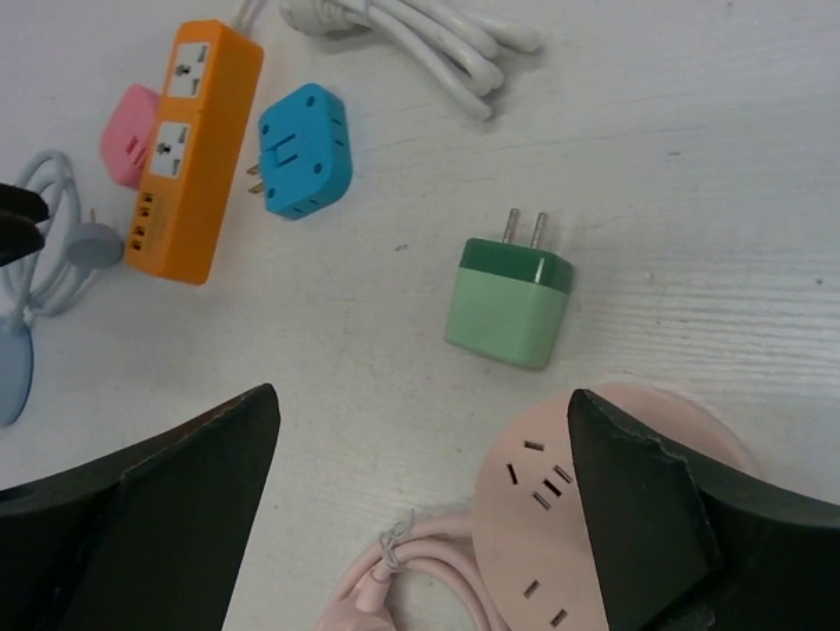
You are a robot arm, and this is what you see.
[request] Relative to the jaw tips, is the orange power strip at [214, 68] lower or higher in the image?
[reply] In the image, the orange power strip at [214, 68] appears higher than the jaw tips.
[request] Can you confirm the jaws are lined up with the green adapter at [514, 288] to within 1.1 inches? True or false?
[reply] false
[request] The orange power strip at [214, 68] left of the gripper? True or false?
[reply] true
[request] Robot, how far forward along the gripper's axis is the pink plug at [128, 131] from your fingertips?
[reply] 28.2 centimetres in the pointing direction.
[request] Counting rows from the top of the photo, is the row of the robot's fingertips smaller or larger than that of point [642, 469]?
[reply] The row number is smaller for the robot's fingertips.
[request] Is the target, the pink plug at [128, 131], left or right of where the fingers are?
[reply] Pretty sure it's left.
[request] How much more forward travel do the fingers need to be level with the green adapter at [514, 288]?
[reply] Approximately 6.6 centimetres.
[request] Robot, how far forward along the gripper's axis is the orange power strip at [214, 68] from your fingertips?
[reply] The orange power strip at [214, 68] is 24.5 centimetres ahead.
